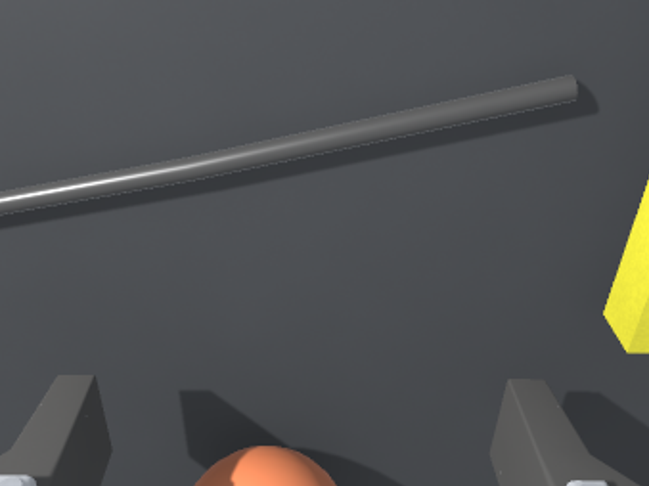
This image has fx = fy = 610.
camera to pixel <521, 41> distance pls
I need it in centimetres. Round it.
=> It's roughly 11 centimetres from the lens.
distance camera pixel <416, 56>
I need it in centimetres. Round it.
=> The camera is 11 centimetres from pixel <416, 56>.
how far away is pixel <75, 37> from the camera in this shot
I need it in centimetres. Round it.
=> Close to 11 centimetres.
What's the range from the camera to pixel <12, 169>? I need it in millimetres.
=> The camera is 120 millimetres from pixel <12, 169>.
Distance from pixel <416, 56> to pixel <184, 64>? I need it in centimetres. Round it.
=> My estimate is 4 centimetres.
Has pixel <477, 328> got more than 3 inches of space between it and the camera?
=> Yes
